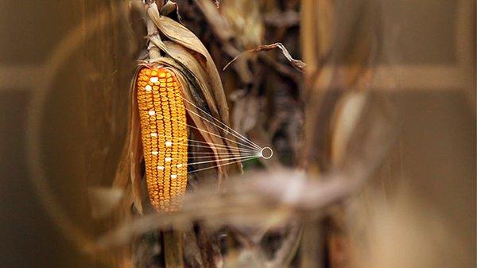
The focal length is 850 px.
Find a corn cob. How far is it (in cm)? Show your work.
Pixel: (163, 135)
Endpoints: (157, 68), (169, 210)
Size in pixels = sqrt((169 - 157)^2 + (210 - 68)^2) = 143 px
Real size: about 17.5 cm
Distance = focal length * real size / size in pixels = 850 * 17.5 / 143 = 104.0 cm
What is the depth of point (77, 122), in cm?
107.8
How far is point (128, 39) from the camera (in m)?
1.052
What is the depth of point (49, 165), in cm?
109.1
